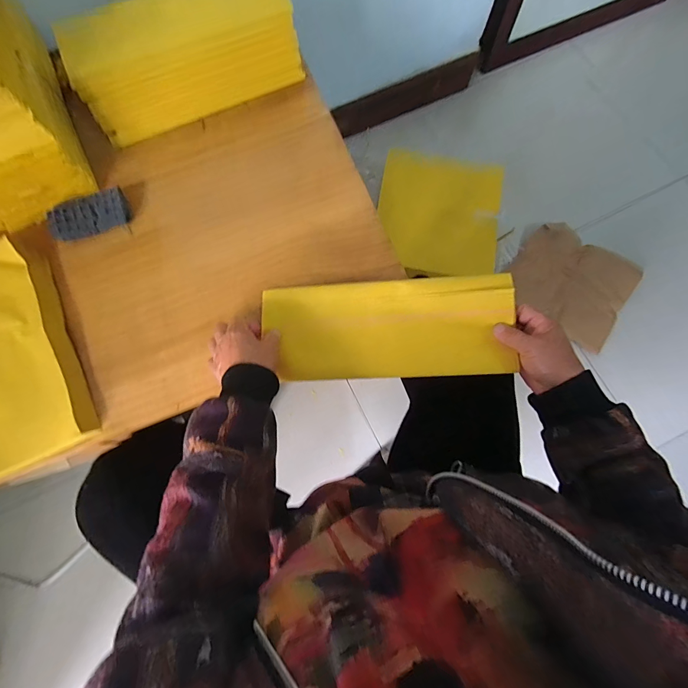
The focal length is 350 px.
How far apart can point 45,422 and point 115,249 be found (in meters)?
0.250

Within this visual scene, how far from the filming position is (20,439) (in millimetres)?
438

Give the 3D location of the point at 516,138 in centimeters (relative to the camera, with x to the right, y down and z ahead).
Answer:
(84.3, -100.8, 170.1)

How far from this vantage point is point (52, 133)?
44.5 centimetres

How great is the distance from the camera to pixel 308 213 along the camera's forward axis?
1.681 ft

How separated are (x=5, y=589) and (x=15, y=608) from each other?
0.167ft

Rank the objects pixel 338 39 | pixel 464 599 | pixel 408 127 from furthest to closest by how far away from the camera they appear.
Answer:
pixel 408 127, pixel 338 39, pixel 464 599

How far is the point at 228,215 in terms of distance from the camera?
52.0 cm

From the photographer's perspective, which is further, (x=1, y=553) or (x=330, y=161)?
(x=1, y=553)

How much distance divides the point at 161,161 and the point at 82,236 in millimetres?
163

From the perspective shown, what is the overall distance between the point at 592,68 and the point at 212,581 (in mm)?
1817

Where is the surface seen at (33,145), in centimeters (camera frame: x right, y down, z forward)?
(-39.4, -25.2, 44.1)

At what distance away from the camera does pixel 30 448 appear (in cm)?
44.1

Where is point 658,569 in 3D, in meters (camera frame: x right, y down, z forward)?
(0.185, 0.133, 0.204)

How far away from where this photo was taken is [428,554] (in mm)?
241

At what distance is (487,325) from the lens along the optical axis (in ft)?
1.400

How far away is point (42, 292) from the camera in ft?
1.545

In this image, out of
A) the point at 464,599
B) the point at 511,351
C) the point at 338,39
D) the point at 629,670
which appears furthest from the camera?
the point at 338,39

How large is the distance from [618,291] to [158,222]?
1117 millimetres

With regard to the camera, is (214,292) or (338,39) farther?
(338,39)

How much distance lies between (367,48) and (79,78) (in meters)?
0.668

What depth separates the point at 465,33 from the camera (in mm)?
895

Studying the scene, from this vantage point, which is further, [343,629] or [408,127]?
[408,127]
